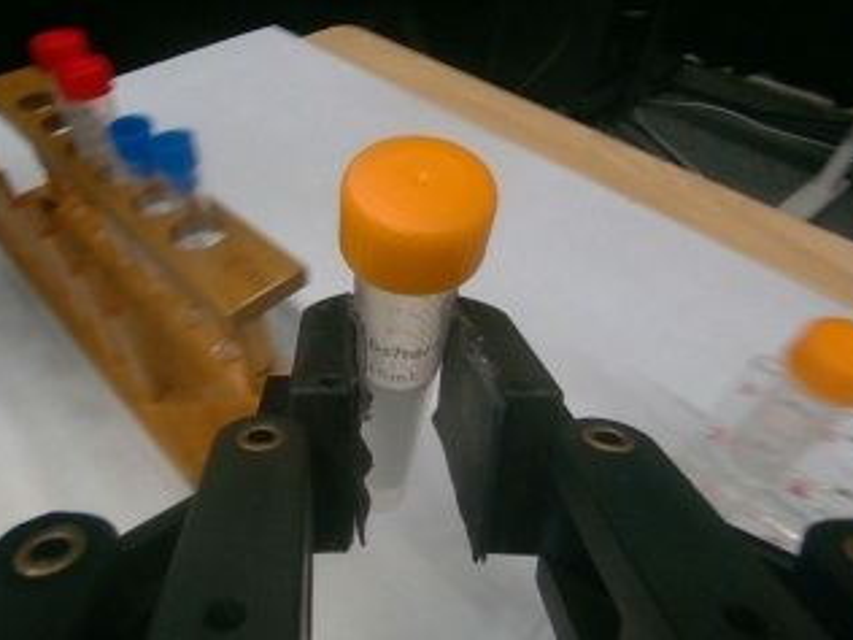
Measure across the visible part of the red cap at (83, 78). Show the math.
Actual size ≈ 2.0 cm
Endpoints: (60, 84), (113, 71)
Size in pixels = √((113 - 60)² + (84 - 71)²) = 55 px
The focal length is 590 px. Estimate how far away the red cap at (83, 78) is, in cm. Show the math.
Depth = focal length · actual size / size in pixels = 590 · 2.0 / 55 = 21.5 cm
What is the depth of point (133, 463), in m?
0.255
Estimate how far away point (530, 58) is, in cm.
141.6
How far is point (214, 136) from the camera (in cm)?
44.6
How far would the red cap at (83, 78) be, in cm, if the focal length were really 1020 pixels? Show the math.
Depth = focal length · actual size / size in pixels = 1020 · 2.0 / 55 = 37.1 cm
